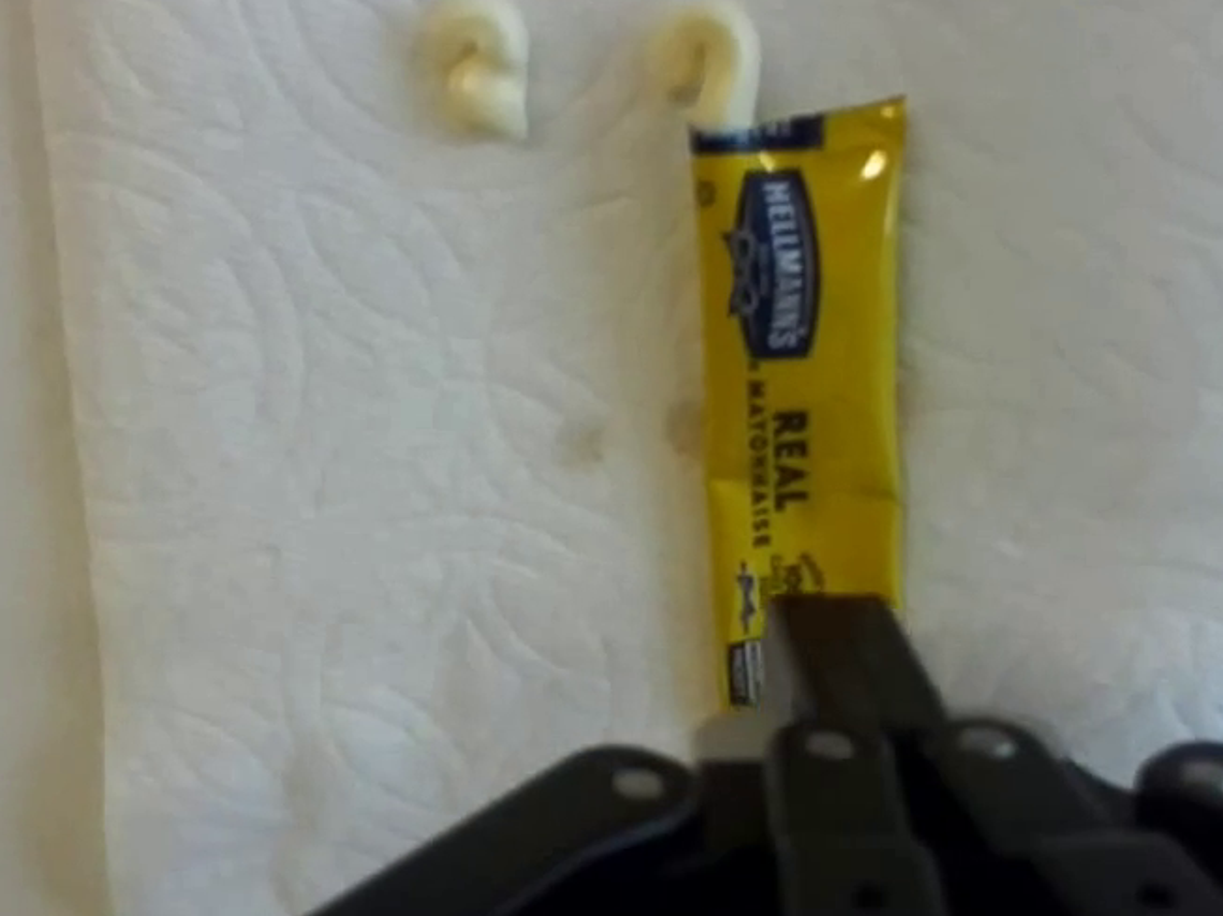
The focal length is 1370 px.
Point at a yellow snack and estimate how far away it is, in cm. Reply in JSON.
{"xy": [834, 390], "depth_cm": 19.2}
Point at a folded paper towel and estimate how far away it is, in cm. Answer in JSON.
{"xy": [375, 390], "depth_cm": 19.9}
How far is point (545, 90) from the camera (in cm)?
18.2
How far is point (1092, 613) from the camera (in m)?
0.203
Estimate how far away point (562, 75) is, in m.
0.182
